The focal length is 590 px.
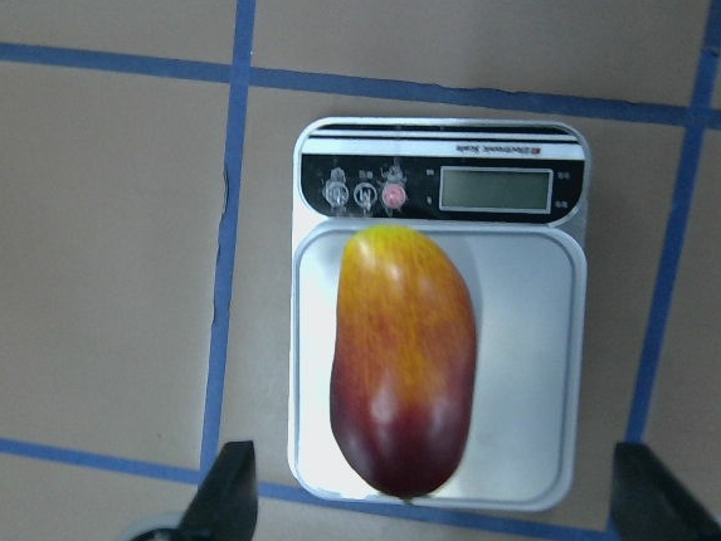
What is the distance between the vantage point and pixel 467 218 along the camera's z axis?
0.294 metres

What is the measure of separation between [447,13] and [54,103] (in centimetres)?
21.8

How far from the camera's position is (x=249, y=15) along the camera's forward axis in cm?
31.1

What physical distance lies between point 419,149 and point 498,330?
102 mm

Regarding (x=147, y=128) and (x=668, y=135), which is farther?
(x=147, y=128)

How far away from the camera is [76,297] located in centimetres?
34.8

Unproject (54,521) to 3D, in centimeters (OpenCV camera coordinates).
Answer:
(-19.2, 15.8, 37.7)

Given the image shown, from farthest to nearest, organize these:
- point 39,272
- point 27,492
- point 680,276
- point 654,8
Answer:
point 27,492
point 39,272
point 680,276
point 654,8

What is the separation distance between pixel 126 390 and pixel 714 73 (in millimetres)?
369

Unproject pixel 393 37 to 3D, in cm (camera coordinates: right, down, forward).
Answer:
(1.7, -12.2, 30.6)

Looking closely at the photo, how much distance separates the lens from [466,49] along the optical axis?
0.996 feet

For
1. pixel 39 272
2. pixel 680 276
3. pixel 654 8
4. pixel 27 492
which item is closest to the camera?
pixel 654 8

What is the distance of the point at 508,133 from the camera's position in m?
0.287

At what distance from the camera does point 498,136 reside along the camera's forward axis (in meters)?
0.287

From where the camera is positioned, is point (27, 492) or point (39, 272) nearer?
point (39, 272)

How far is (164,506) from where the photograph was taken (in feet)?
1.206

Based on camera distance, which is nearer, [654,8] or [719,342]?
[654,8]

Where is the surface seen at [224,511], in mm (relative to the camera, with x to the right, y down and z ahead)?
(-26, 47, 115)

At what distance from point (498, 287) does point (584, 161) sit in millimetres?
74

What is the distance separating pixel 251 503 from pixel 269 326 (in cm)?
20.6

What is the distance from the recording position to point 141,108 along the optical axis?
0.324 meters

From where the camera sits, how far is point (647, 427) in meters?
0.332

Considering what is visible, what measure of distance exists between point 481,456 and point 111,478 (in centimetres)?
22.6
